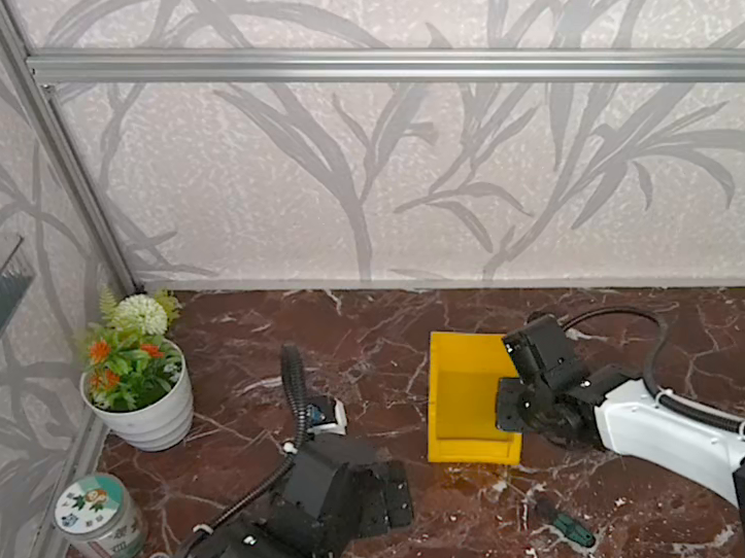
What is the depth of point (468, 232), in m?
1.203
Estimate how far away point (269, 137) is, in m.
1.064
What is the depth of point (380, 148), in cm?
108.5
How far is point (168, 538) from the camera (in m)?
0.957
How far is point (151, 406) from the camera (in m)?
0.950
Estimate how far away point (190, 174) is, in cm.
110.9
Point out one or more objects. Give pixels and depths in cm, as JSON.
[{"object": "green black screwdriver", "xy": [576, 527], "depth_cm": 94.3}]
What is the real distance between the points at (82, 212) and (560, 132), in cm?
70.1
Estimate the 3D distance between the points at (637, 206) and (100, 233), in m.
0.819
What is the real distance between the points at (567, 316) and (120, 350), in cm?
64.8
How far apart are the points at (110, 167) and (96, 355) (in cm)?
34.8
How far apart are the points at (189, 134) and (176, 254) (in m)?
0.239
